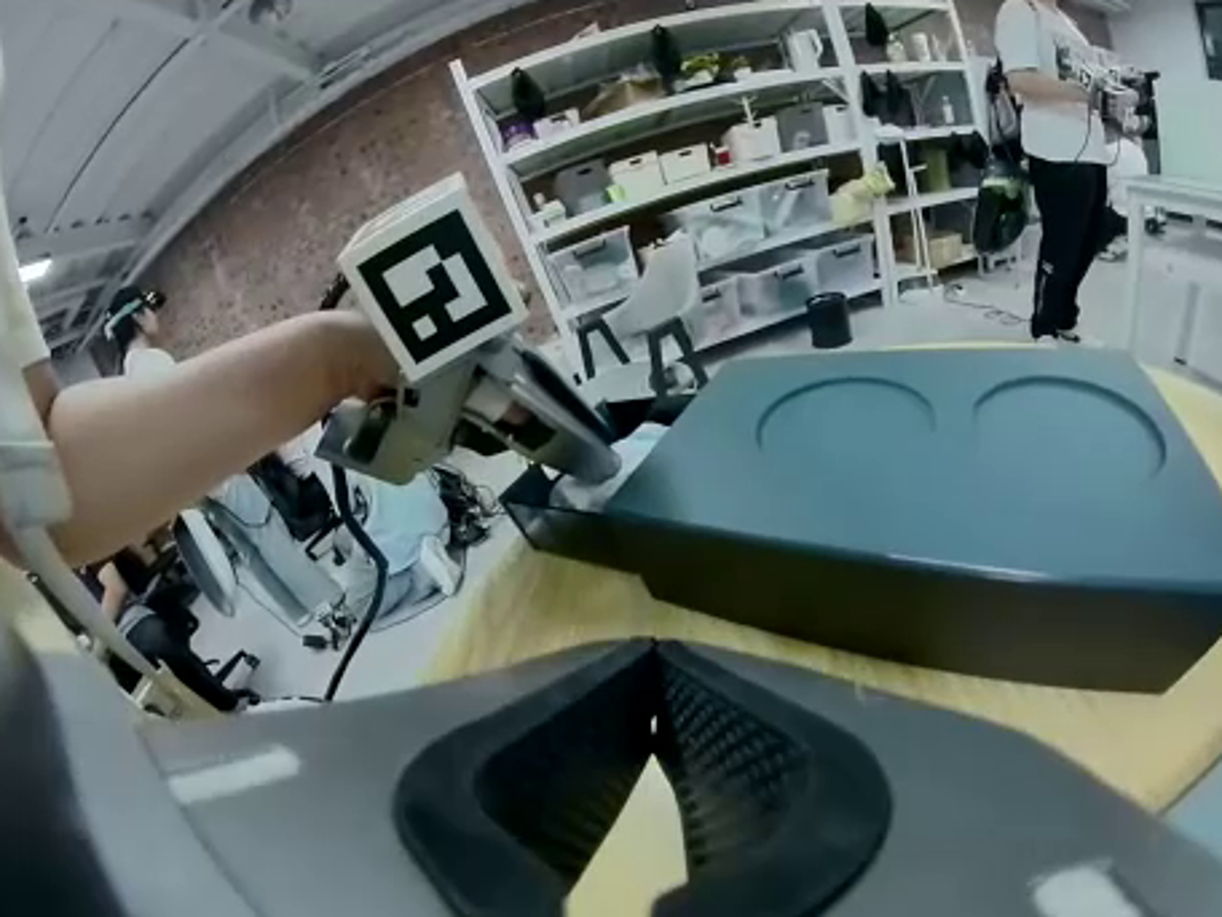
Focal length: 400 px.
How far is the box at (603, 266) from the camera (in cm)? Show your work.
True span ≈ 39.4 cm
Edges: (561, 283), (634, 254)
Apparent span = sqrt((634 - 561)^2 + (283 - 254)^2) = 79 px
Depth = focal length * true span / apparent span = 400 * 39.4 / 79 = 199.5 cm
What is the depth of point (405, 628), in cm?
128.9
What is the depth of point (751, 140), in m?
1.824
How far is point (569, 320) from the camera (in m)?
2.119
